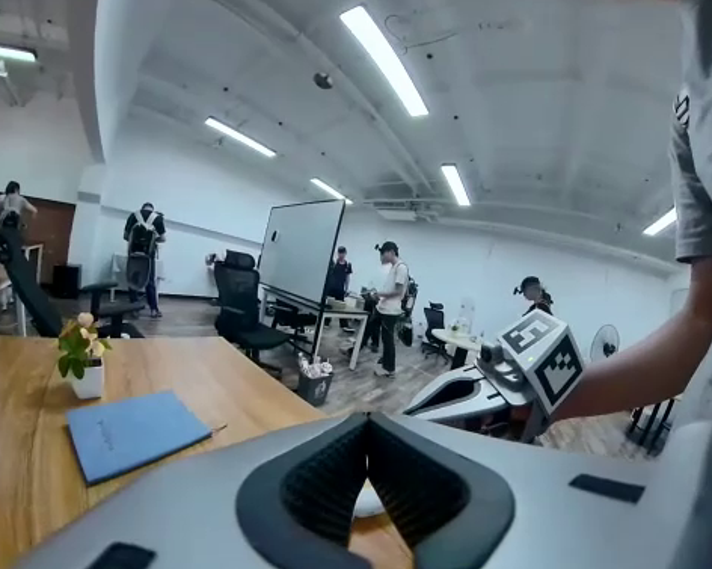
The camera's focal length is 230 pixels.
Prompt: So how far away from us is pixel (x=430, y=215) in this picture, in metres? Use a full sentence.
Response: The scene depth at pixel (x=430, y=215) is 4.65 m.

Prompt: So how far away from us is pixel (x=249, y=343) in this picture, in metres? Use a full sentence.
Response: The scene depth at pixel (x=249, y=343) is 1.68 m.

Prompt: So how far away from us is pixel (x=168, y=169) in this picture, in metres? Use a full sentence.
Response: The scene depth at pixel (x=168, y=169) is 3.19 m.

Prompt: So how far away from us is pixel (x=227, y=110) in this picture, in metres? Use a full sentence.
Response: The scene depth at pixel (x=227, y=110) is 2.98 m.

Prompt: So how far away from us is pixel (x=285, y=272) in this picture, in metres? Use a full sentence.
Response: The scene depth at pixel (x=285, y=272) is 2.22 m.

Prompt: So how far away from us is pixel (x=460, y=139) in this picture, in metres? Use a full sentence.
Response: The scene depth at pixel (x=460, y=139) is 3.15 m.

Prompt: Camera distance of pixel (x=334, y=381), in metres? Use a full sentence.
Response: In camera coordinates, pixel (x=334, y=381) has a depth of 2.29 m.

